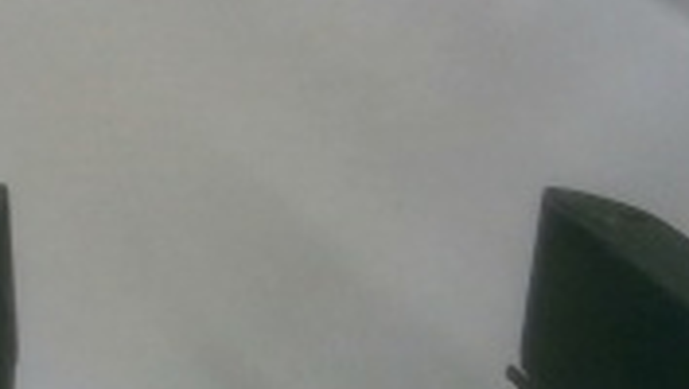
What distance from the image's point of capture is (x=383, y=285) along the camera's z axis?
0.618 feet

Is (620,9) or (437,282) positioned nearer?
(437,282)

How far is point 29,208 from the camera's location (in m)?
0.193

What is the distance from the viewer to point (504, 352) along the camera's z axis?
183mm

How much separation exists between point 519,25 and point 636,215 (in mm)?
131

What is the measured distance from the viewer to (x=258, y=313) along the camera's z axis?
0.184 metres

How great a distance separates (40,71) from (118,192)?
0.141 ft

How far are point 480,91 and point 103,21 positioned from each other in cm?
9.8

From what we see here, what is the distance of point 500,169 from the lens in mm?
202

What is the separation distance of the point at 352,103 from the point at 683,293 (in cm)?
13.3

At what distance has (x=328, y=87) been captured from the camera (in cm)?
21.0

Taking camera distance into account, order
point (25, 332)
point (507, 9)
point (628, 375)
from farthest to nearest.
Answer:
point (507, 9)
point (25, 332)
point (628, 375)

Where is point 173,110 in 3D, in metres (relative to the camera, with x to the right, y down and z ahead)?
(-0.043, -0.021, 0.206)

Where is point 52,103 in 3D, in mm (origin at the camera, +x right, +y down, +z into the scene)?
(-74, -23, 206)

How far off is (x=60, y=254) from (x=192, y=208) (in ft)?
0.107

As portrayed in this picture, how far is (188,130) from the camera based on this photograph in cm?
20.4

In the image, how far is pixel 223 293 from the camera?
7.31 inches

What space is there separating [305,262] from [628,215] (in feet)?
0.333

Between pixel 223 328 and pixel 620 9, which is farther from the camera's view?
pixel 620 9

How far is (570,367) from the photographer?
0.097 m

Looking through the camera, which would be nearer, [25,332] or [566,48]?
[25,332]

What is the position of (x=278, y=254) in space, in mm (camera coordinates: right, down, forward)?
(-15, 13, 190)

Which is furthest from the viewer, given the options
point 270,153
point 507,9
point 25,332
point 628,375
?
point 507,9
